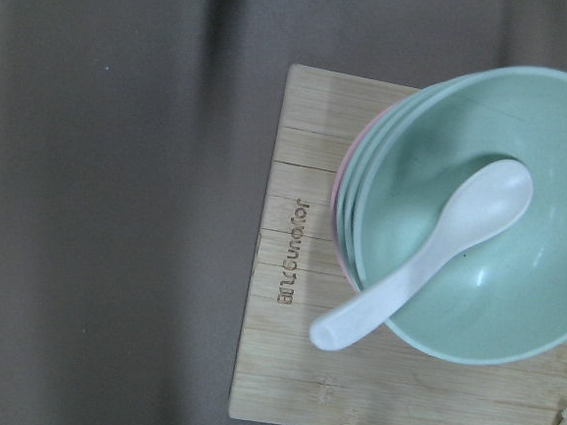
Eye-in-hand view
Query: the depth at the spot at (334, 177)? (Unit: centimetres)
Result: 29.6
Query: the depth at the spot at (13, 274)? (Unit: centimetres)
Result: 30.0
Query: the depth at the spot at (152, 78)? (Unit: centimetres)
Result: 29.9
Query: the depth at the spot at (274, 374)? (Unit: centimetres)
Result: 30.4
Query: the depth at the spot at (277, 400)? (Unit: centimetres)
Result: 30.5
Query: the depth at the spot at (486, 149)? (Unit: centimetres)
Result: 23.6
